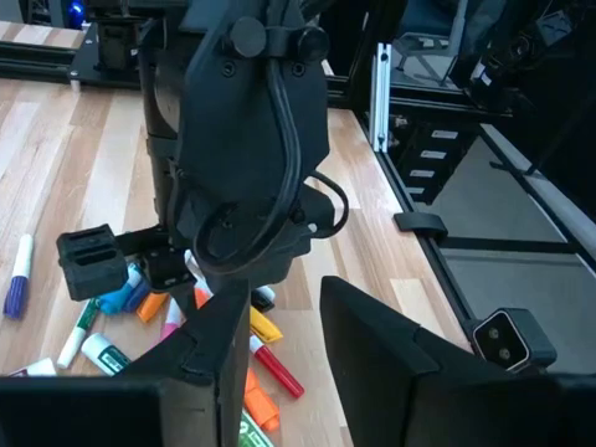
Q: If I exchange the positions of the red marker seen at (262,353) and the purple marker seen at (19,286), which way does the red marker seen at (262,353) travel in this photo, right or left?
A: left
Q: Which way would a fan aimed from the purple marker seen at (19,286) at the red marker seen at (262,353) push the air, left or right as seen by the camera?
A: right
